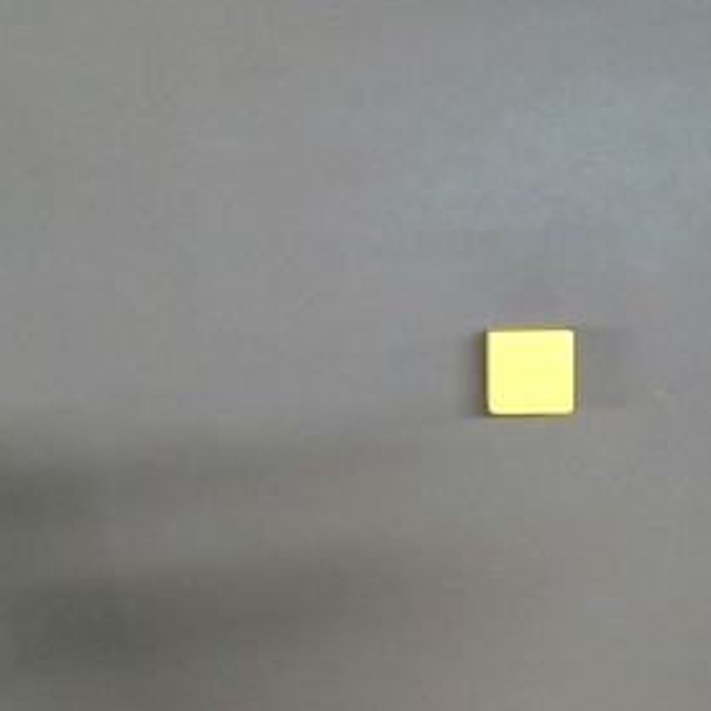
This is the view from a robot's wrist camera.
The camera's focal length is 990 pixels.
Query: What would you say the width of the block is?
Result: 59 mm.
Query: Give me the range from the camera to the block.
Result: 605 mm.
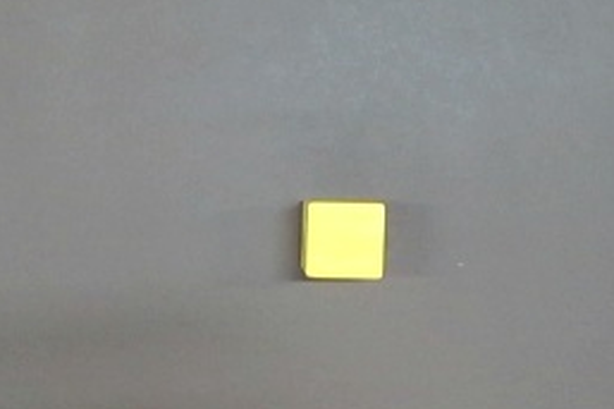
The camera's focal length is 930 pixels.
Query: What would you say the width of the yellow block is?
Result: 56 mm.
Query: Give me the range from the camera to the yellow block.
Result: 619 mm.
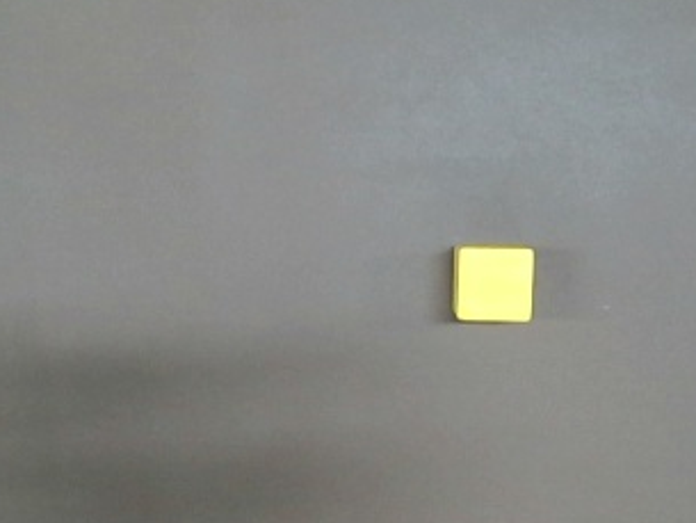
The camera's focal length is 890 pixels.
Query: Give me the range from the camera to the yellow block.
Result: 615 mm.
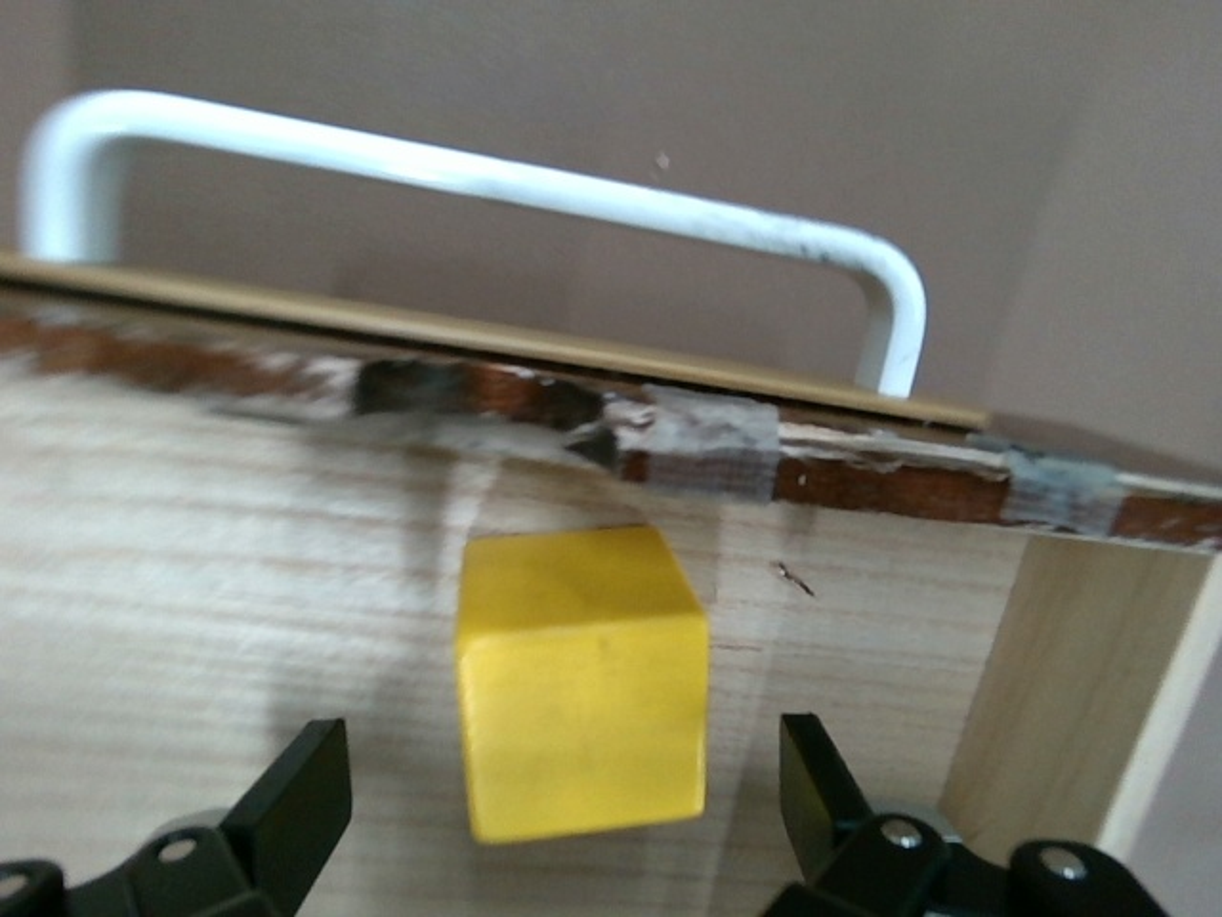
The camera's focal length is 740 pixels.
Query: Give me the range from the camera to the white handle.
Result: 130 mm.
